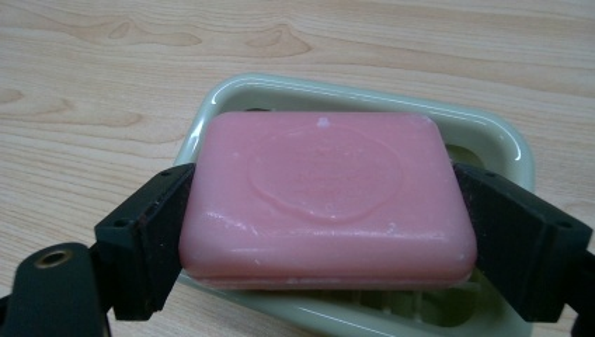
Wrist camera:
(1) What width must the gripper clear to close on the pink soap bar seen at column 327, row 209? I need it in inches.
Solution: 1.8 in
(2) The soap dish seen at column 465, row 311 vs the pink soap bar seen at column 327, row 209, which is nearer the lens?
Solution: the pink soap bar
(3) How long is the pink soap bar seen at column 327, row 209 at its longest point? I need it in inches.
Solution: 2.7 in
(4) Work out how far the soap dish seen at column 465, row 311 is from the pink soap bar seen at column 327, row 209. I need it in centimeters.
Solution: 6.9 cm
